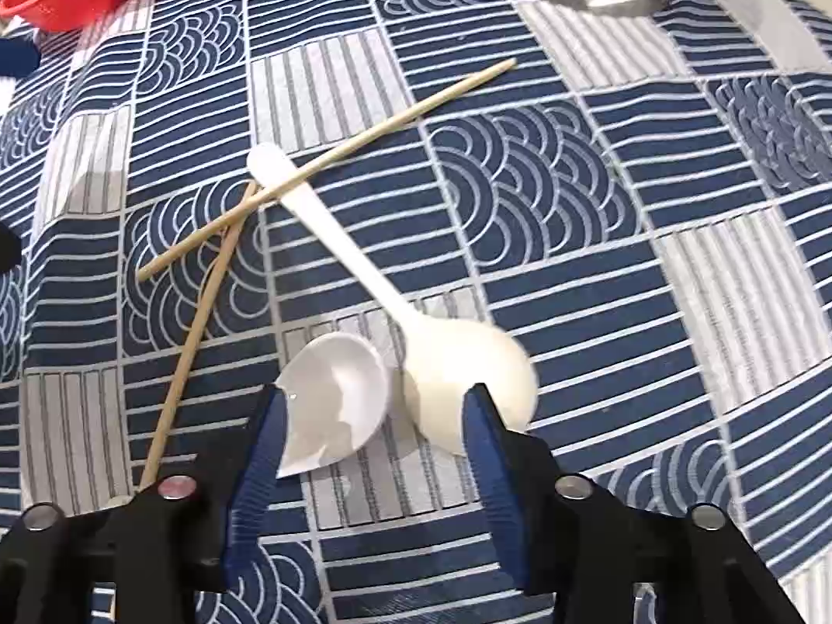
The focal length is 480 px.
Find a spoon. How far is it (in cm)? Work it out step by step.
Location: (336, 383)
Edges: (331, 333), (334, 462)
Span in pixels = √((334 - 331)² + (462 - 333)²) = 129 px
Real span ≈ 4.1 cm
Depth = focal length × real span / span in pixels = 480 × 4.1 / 129 = 15.3 cm
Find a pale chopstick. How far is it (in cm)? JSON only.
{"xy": [478, 78], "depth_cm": 19.6}
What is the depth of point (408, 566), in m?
0.133
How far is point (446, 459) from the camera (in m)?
0.145
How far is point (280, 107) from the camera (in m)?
0.215
